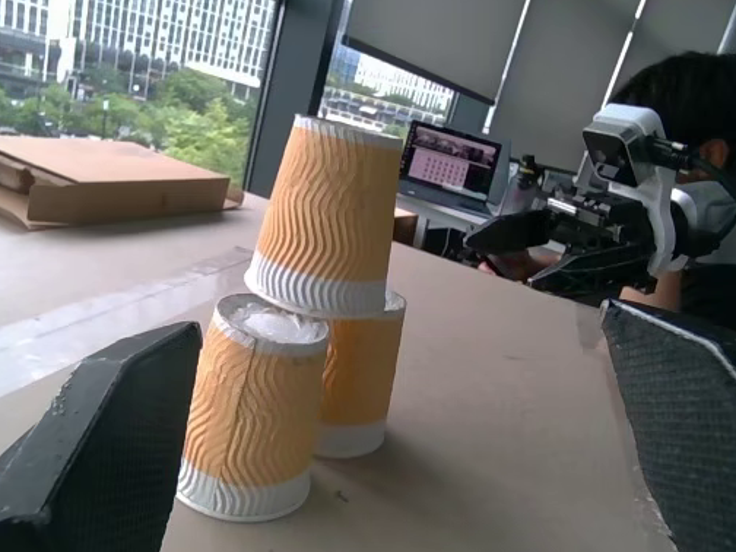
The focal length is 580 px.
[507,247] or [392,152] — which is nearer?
[392,152]

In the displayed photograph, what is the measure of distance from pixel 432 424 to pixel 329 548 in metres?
0.138

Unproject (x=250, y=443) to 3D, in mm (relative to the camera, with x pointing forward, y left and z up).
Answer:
(231, 47, -68)

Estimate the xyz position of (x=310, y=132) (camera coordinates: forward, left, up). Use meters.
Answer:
(0.249, 0.024, 0.061)

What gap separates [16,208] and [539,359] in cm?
48.0

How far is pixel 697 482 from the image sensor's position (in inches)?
2.86

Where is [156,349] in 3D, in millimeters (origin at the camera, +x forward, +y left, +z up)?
(78, 29, -10)

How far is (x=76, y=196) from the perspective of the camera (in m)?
0.499

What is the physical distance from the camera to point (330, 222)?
0.250 metres

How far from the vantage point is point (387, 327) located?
0.966 ft

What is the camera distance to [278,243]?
0.254 metres

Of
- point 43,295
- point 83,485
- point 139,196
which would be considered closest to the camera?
point 83,485

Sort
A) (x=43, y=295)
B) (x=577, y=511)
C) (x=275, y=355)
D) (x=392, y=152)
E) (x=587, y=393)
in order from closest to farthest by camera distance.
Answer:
(x=275, y=355), (x=392, y=152), (x=577, y=511), (x=43, y=295), (x=587, y=393)

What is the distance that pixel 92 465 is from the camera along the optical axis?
6.1 cm

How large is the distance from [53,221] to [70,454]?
50.4cm

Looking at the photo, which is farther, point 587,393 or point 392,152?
point 587,393

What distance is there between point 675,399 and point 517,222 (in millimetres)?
350

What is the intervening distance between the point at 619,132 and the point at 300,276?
0.809 feet

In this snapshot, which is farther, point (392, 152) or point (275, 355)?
point (392, 152)

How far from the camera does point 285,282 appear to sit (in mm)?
252

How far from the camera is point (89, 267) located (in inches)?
17.45

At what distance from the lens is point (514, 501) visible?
0.996 feet

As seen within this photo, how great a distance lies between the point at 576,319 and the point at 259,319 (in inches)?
21.24
